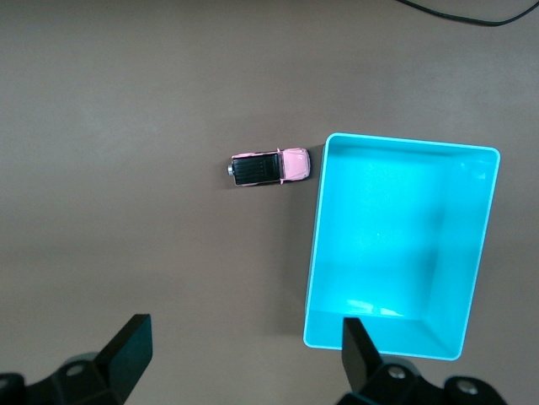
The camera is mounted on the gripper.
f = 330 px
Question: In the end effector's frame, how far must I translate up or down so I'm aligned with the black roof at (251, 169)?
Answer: Up: 2.9 in

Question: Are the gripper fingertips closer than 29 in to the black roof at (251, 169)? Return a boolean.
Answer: True

